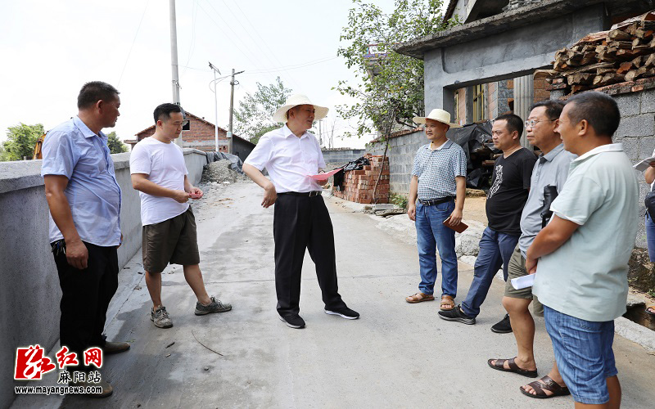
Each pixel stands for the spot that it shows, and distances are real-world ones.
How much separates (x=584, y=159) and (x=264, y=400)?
2119 mm

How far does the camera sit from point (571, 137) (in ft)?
6.41

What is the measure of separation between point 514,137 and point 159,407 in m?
3.05

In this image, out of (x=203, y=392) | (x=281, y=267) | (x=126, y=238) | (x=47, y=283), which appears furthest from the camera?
(x=126, y=238)

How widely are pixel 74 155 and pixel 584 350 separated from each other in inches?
113

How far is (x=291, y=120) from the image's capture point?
3.87 m

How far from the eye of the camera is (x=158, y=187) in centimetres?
359

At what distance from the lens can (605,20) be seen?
7.34 meters

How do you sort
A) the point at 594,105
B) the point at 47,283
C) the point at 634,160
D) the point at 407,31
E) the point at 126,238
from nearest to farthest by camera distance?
the point at 594,105 < the point at 47,283 < the point at 634,160 < the point at 126,238 < the point at 407,31

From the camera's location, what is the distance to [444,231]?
4090 mm

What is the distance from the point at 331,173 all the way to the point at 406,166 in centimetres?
787

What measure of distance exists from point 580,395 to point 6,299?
301 centimetres

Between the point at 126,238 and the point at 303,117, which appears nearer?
the point at 303,117

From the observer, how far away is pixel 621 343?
11.0 feet

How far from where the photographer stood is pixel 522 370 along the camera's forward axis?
2.88m

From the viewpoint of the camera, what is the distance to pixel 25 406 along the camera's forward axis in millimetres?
2609

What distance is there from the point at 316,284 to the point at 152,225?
2024mm

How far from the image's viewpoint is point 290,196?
382 centimetres

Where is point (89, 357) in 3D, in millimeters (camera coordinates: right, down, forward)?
(-1501, 964, 2836)

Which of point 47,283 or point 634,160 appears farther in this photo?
point 634,160

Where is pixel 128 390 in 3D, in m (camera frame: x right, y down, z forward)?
(-1.23, 1.15, 2.78)

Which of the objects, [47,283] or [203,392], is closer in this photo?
[203,392]

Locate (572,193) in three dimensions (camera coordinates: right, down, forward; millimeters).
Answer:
(1009, -45, 1850)
